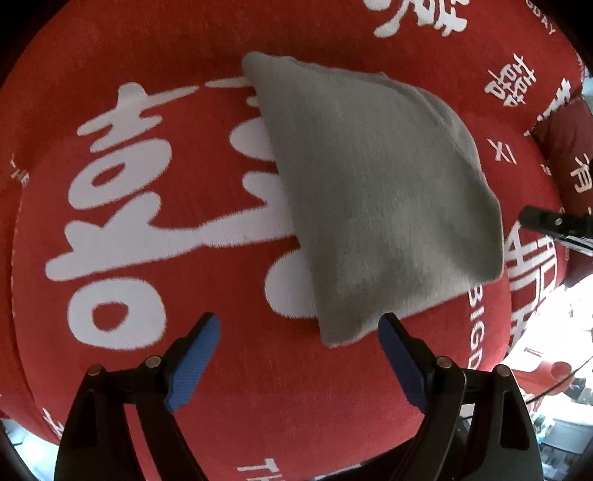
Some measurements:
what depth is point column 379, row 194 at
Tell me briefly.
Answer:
Around 0.165 m.
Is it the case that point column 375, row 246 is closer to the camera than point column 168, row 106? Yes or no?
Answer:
yes
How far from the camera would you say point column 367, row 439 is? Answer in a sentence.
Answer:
It's 0.178 m away.
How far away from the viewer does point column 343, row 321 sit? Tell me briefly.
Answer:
About 0.162 m from the camera.
